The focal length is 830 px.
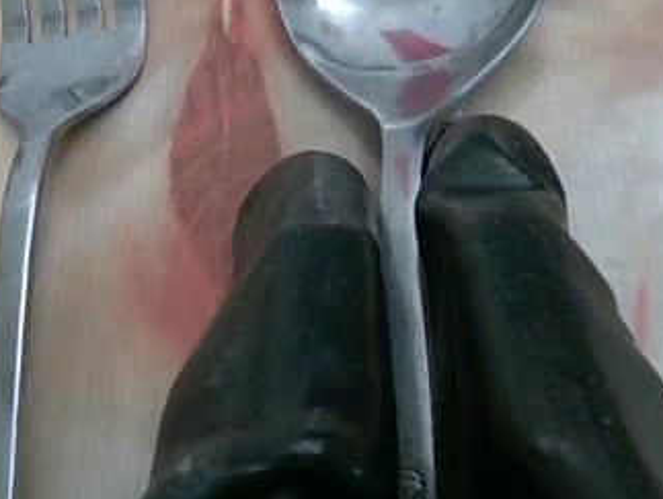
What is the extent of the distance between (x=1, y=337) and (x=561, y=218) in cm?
6.8

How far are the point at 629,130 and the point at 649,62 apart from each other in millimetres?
11

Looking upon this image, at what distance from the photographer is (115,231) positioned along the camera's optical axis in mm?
106

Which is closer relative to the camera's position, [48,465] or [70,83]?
[48,465]

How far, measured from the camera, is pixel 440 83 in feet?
0.372

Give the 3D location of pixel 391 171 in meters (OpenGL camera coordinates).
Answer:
(0.008, 0.010, -0.107)

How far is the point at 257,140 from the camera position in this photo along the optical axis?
0.116 meters

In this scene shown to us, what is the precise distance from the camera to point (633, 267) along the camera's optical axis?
0.100 meters

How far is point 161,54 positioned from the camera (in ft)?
0.389

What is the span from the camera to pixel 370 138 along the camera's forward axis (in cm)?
11.4

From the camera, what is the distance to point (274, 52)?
0.125m

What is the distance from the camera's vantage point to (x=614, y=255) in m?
0.102

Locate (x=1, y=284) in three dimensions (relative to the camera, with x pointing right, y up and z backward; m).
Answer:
(-0.041, -0.004, -0.104)

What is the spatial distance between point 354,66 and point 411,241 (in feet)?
0.104

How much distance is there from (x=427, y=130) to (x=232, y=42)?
3.2cm

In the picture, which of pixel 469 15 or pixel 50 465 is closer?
pixel 50 465

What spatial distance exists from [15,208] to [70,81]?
0.021 meters

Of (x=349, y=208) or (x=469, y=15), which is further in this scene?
(x=469, y=15)

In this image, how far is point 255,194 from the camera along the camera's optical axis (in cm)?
10.5

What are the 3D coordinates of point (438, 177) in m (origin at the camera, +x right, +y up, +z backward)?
(0.012, 0.008, -0.097)

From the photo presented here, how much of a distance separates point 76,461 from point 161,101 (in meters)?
0.050
